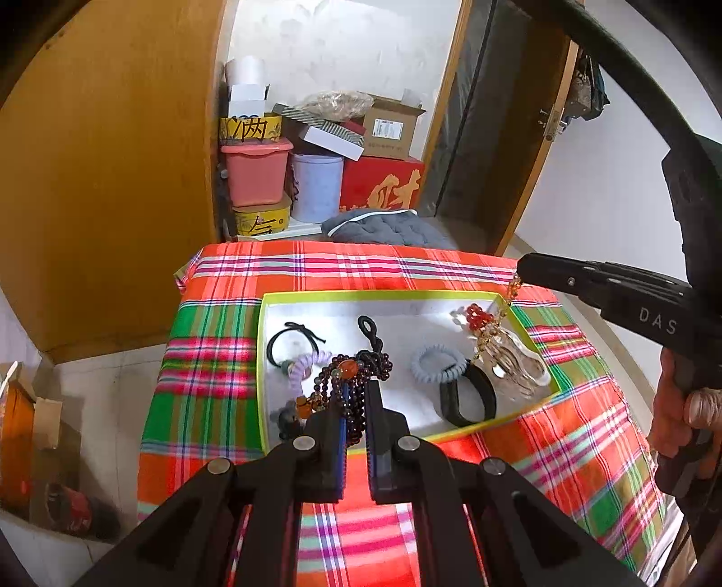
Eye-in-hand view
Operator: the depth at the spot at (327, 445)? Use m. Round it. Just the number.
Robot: 0.08
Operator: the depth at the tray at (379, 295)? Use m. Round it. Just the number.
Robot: 0.28
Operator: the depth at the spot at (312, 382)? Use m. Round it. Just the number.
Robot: 0.22
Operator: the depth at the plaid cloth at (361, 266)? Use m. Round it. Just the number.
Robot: 0.36
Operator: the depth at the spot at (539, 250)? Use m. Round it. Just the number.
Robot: 1.67
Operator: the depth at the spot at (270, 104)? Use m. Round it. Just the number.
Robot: 0.77
